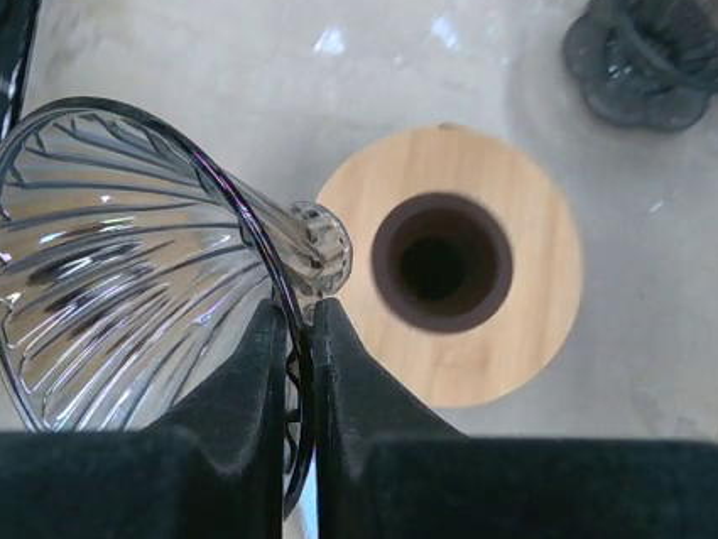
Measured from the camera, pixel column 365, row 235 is 28 cm away.
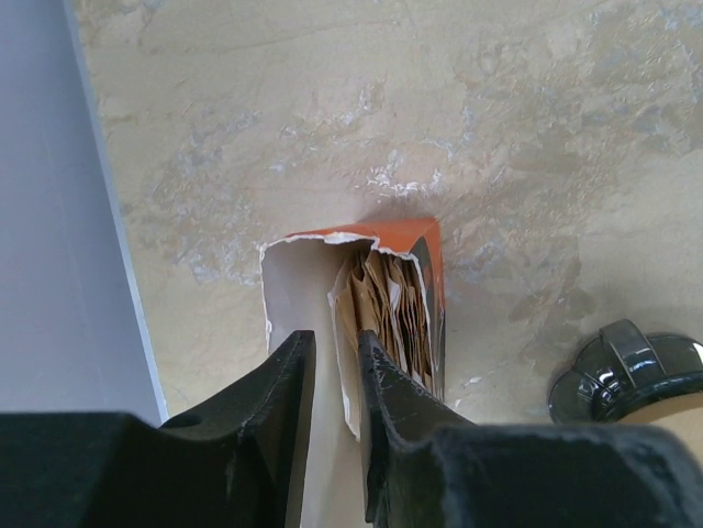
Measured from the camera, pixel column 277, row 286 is 15 cm away.
